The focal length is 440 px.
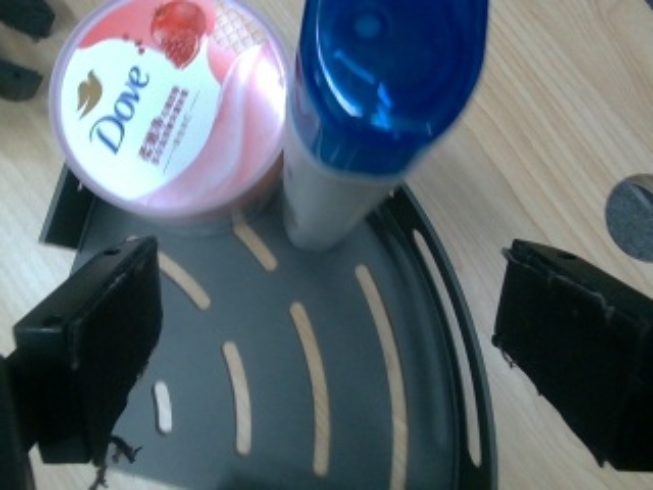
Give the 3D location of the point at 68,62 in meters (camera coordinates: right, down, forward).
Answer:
(-0.101, -0.072, 0.164)

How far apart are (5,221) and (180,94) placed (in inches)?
5.33

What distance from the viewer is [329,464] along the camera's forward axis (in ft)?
0.745

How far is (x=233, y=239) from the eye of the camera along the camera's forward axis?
23.5cm

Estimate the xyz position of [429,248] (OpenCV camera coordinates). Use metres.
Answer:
(0.048, 0.001, 0.216)

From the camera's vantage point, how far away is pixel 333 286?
0.782 ft

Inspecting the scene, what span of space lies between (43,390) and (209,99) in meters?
0.132

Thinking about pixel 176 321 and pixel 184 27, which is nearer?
pixel 184 27

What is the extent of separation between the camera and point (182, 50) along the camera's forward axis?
170 millimetres

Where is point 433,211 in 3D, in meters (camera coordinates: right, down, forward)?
(0.058, -0.018, 0.249)

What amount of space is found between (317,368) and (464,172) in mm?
134

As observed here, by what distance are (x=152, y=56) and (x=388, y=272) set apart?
0.504 ft

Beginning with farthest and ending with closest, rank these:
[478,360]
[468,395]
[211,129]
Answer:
[468,395] → [478,360] → [211,129]

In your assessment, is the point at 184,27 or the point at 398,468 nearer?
the point at 184,27

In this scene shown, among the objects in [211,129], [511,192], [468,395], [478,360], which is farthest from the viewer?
[511,192]

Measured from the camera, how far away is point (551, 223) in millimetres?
256

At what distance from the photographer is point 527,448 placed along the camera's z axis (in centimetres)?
24.0

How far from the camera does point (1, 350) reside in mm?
213

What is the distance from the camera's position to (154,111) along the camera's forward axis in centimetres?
16.5

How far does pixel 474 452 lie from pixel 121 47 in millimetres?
237

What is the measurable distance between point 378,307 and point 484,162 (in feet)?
0.330

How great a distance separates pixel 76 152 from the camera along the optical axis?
0.161 metres

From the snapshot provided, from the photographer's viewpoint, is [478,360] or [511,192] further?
[511,192]
